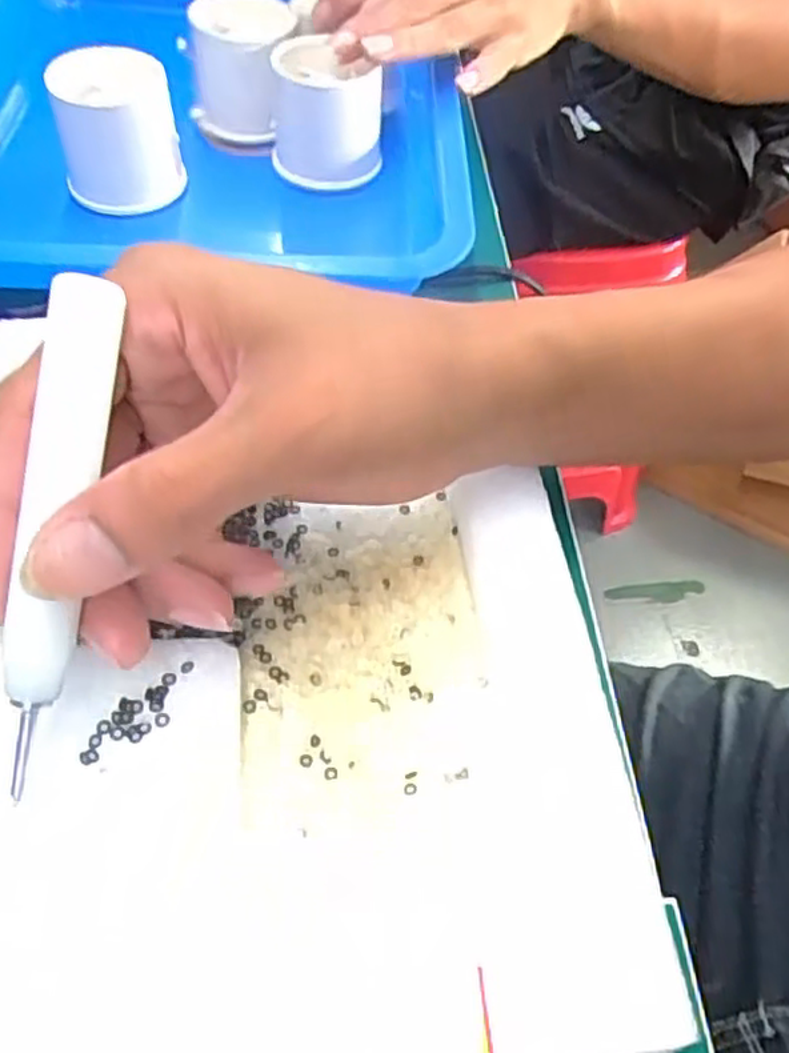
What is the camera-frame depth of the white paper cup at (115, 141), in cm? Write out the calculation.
Opposite edges: (96, 45), (135, 216)
Physical span across the line of sight ≈ 8.0 cm
Span in pixels = √((135 − 96)² + (216 − 45)²) = 175 px
Focal length ≈ 830 px
Depth = focal length × physical span ÷ span in pixels = 830 × 8.0 ÷ 175 = 37.9 cm
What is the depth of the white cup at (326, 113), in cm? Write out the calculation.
Opposite edges: (326, 35), (326, 191)
Physical span across the line of sight ≈ 7.5 cm
Span in pixels = 191 − 35 = 156 px
Depth = focal length × physical span ÷ span in pixels = 830 × 7.5 ÷ 156 = 39.9 cm
